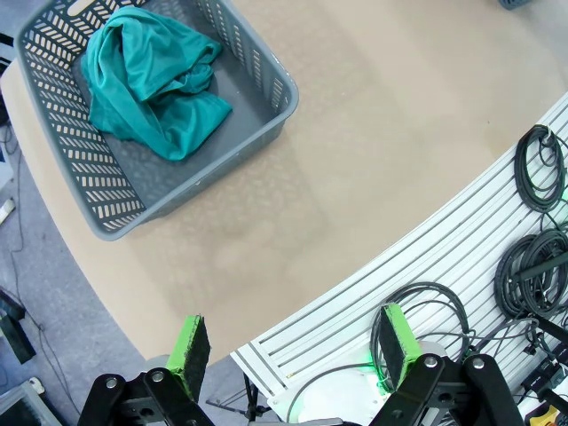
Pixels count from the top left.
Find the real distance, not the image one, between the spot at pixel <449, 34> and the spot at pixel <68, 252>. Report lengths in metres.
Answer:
1.607
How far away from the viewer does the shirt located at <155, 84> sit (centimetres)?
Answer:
28.8
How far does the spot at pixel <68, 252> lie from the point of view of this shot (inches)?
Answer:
50.2
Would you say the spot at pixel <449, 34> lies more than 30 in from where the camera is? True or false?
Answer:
False
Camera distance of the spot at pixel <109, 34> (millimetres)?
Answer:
230
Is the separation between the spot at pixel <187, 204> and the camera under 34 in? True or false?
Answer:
True
